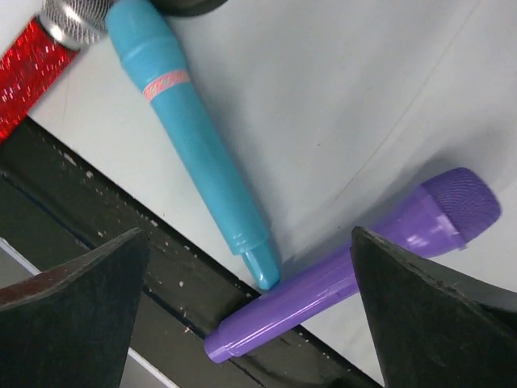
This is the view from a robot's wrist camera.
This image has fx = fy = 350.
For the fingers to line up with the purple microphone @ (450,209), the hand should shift 11.7 centimetres right.
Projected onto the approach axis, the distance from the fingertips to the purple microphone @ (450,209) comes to 4.0 centimetres.
